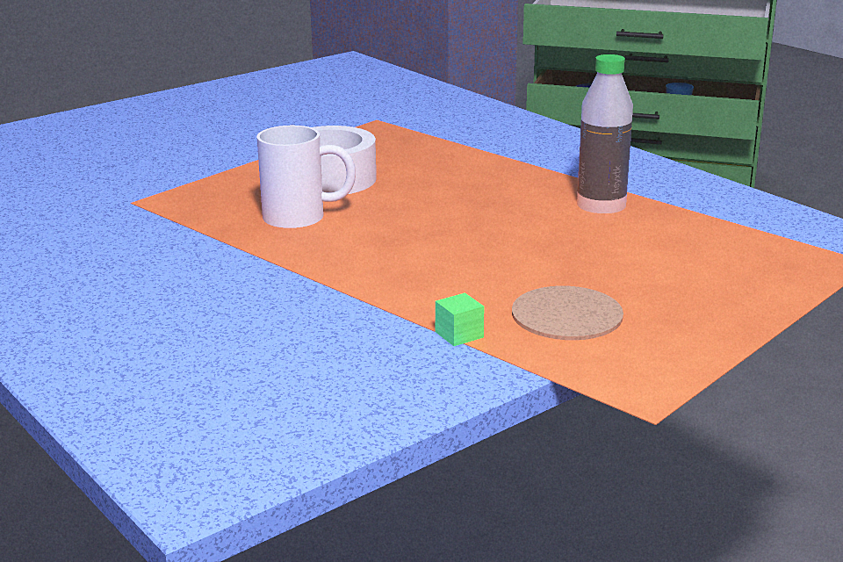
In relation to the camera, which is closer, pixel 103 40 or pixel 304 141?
pixel 304 141

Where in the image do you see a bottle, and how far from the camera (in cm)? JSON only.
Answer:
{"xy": [605, 139], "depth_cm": 127.1}

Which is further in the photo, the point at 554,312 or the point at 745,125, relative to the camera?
the point at 745,125

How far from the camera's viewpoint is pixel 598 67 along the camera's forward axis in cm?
125.7

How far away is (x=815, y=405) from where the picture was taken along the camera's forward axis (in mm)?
2180

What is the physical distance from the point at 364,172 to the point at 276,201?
0.140m

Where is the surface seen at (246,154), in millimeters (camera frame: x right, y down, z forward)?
(-217, -156, 1490)

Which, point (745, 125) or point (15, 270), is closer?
point (15, 270)

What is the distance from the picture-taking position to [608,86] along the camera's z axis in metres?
1.257

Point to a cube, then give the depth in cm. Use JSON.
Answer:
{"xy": [459, 319], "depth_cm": 103.3}

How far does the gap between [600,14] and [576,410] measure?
103.0 centimetres

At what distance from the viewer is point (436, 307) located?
105.2cm

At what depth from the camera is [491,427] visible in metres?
0.962

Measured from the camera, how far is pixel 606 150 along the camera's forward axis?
4.187 feet

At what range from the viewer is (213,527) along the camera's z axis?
81.8 centimetres

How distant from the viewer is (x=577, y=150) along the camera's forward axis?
149.4 cm

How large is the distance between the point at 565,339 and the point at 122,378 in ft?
1.239

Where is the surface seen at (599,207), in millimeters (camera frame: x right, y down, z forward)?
(193, -79, 1305)

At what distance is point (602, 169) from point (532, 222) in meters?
0.094
